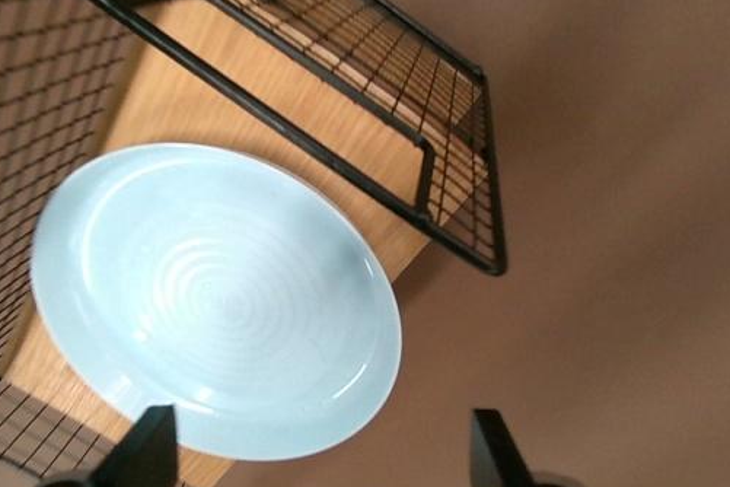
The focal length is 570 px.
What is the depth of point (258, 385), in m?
0.311
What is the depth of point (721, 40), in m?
0.342
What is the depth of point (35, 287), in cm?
27.6
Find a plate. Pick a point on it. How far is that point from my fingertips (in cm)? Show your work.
Where the fingertips would meet: at (329, 429), depth ≈ 16.4 cm
Plate: at (203, 283), depth ≈ 28.5 cm
Ahead = object depth − fingertip depth = 28.5 − 16.4 = 12.1 cm
Right of the fingertips ≈ -7.2 cm
Down from the fingertips ≈ -3.0 cm
Distance = √(ahead² + right² + down²) = √(12.1² + (-7.2)² + (-3.0)²) = 14.4 cm
